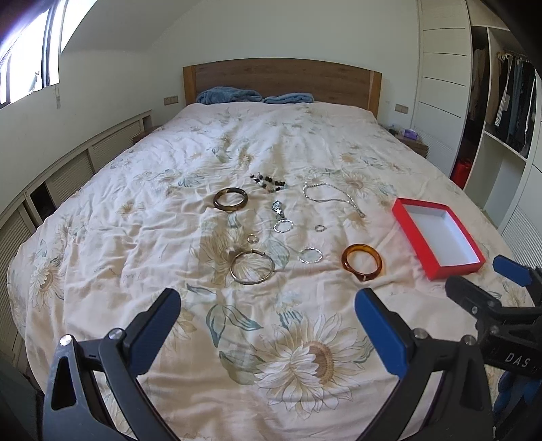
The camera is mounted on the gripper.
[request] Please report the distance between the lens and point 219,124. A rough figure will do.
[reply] 106 centimeters
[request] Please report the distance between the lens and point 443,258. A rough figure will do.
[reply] 33 centimeters
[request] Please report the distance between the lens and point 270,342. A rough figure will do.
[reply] 23 centimeters
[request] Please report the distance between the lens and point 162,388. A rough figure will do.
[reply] 15 centimeters
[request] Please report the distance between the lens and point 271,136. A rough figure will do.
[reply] 82 centimeters
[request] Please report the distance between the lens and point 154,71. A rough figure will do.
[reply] 139 centimeters
